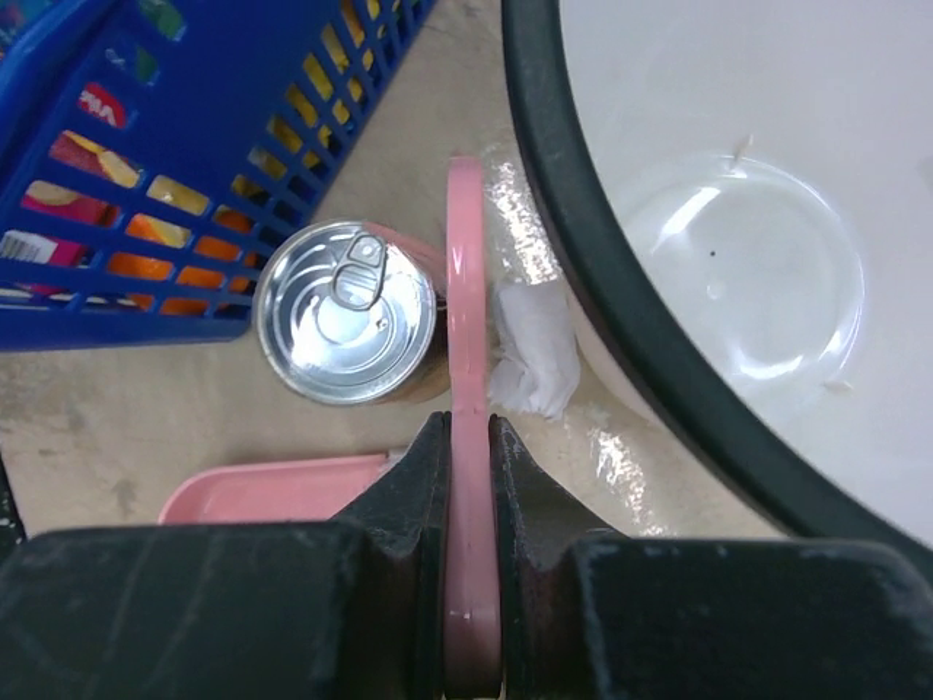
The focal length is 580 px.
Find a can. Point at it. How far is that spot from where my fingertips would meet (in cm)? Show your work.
Where the fingertips would meet: pixel (472, 428), depth ≈ 14.9 cm
Can: pixel (347, 314), depth ≈ 22.5 cm
Forward = object depth - fingertip depth = 22.5 - 14.9 = 7.6 cm
Right of the fingertips ≈ -5.0 cm
Down from the fingertips ≈ -3.5 cm
Straight-line distance = √(forward² + right² + down²) = √(7.6² + (-5.0)² + (-3.5)²) = 9.7 cm
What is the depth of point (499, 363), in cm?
32.3
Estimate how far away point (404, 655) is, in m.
0.06
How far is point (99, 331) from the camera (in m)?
0.22
